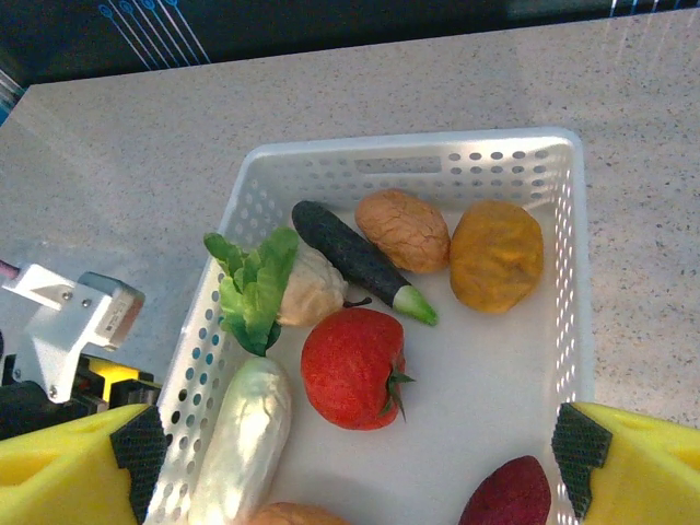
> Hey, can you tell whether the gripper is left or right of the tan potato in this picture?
Left
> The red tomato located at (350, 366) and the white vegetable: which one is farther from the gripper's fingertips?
The white vegetable
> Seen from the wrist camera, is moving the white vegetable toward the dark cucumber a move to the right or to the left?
Right
